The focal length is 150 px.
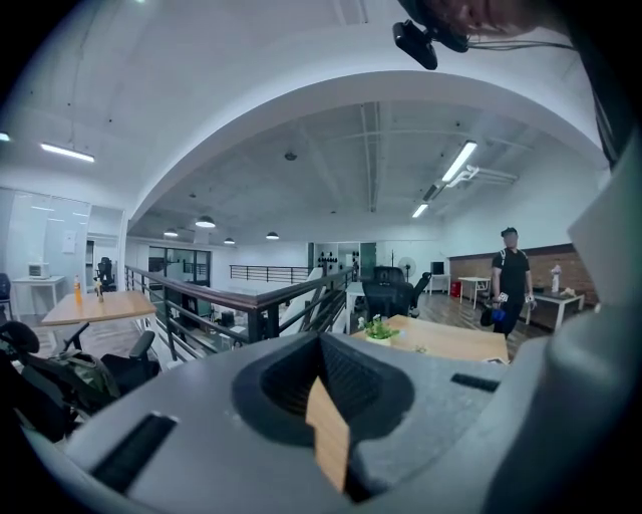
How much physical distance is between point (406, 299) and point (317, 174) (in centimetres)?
334.1

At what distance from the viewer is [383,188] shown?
3945 millimetres

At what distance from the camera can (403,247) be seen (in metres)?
4.730

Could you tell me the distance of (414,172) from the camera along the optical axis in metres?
3.052

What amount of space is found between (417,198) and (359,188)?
2048mm

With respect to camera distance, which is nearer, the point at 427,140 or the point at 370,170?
the point at 427,140

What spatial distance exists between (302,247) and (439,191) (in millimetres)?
4359

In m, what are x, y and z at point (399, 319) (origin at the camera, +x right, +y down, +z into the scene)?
(0.615, 0.484, 1.030)

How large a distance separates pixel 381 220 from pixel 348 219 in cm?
114.5

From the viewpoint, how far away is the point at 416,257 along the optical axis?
4.576m

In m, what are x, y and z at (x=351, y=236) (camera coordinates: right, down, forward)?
(1.095, -0.687, 5.043)

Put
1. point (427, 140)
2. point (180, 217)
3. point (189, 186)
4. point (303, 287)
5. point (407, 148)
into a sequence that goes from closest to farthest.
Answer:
point (303, 287)
point (427, 140)
point (407, 148)
point (189, 186)
point (180, 217)

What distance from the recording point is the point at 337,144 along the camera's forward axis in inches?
98.27

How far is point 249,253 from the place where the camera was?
17.981ft

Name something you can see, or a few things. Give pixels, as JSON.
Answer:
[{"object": "person", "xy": [511, 286]}]

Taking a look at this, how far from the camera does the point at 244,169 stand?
120.06 inches

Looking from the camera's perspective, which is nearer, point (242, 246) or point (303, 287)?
point (303, 287)

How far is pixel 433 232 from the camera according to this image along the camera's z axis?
4416 millimetres
